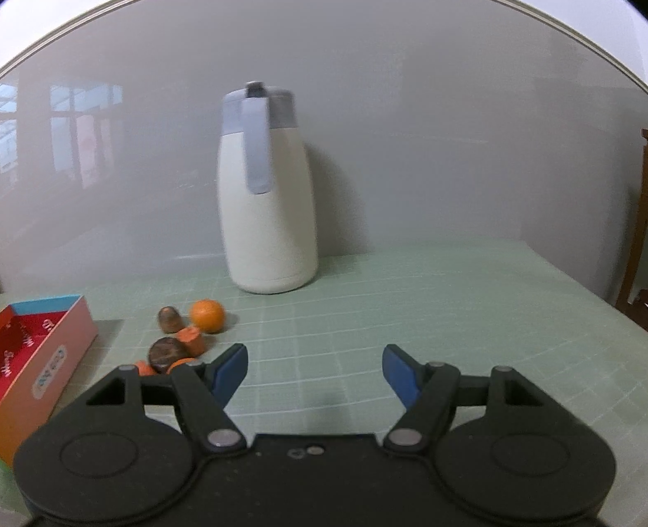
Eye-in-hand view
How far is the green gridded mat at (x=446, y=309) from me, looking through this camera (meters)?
0.35 meters

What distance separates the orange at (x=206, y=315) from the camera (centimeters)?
31 centimeters

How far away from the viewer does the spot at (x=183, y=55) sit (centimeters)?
39 centimeters

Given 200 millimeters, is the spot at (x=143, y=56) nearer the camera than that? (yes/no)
no

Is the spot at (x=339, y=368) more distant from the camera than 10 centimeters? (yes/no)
yes

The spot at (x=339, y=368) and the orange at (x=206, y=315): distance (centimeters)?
15 centimeters

